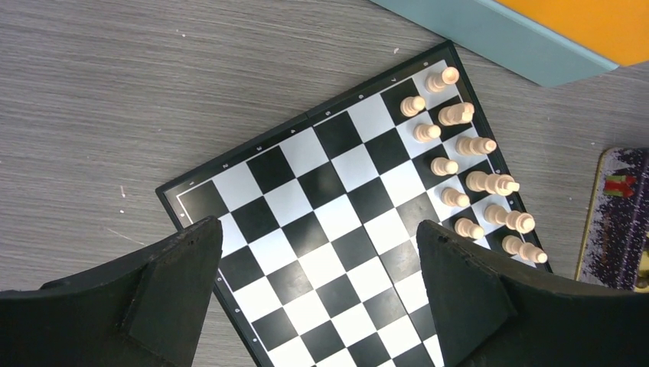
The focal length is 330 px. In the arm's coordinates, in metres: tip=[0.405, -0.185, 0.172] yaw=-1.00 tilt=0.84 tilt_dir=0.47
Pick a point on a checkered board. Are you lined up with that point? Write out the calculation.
Checkered board: pixel (321, 194)
Where the gripper would land if it went straight down: (303, 201)
Error right in the image ≈ 0.015 m
Error up in the image ≈ 0.006 m
Image right, in the arm's axes = (cos(yaw), sin(yaw)) = (cos(-1.00), sin(-1.00)) = (0.540, -0.841)
Image up, in the arm's axes = (-sin(yaw), cos(yaw)) = (0.841, 0.540)
Move = error right × image right + error up × image up = 0.015 × (0.540, -0.841) + 0.006 × (0.841, 0.540) = (0.013, -0.009) m
Target = tip + move = (0.405, -0.185) + (0.013, -0.009) = (0.418, -0.194) m
Length of the move = √(0.013² + (-0.009)²) = 0.016 m
Lined up (within 0.02 m)? 0.016 < 0.02, so yes
